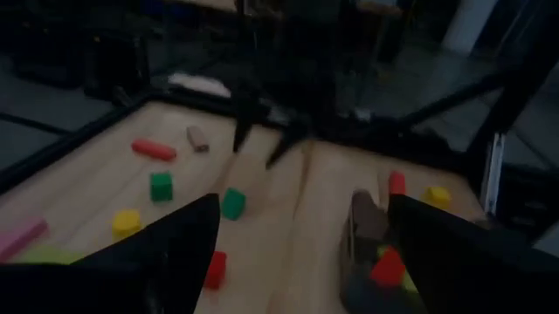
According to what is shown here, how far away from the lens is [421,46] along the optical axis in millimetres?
4830

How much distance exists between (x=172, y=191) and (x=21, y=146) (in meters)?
1.97

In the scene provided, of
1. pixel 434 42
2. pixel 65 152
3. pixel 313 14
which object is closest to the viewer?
pixel 313 14

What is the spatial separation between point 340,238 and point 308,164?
0.587ft

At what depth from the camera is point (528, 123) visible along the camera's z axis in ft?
10.96

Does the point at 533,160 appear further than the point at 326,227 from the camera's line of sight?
Yes

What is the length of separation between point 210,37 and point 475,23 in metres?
3.91

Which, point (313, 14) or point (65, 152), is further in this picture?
point (65, 152)

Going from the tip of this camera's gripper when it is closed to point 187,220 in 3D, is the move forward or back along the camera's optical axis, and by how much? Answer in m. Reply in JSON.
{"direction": "back", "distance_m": 0.029}

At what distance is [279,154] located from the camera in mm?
374

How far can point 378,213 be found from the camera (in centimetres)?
39.1

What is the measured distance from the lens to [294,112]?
0.36 m

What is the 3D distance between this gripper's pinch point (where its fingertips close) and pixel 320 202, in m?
0.36

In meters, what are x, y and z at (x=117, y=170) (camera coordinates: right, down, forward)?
(-0.265, 0.017, 0.455)

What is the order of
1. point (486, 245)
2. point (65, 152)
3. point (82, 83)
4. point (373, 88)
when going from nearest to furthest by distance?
point (486, 245) < point (65, 152) < point (82, 83) < point (373, 88)

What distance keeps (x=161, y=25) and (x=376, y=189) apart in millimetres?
3752

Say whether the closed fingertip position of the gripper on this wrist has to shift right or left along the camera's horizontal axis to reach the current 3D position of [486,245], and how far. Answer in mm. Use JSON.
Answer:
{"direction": "right", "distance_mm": 38}

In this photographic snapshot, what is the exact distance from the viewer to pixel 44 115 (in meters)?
2.06

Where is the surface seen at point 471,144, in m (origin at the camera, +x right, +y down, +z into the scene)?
(0.396, -0.032, 0.585)

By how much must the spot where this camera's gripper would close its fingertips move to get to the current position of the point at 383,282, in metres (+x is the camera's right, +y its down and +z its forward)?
(0.091, 0.102, 0.168)

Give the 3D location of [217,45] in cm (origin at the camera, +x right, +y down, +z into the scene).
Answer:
(-82.6, -146.3, 361.3)

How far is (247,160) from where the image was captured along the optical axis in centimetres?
53.2

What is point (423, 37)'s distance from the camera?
174.60 inches

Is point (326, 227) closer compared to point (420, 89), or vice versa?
point (326, 227)

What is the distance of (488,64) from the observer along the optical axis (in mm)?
4750

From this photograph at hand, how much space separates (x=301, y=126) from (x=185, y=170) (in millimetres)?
235

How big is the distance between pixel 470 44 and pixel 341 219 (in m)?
5.21
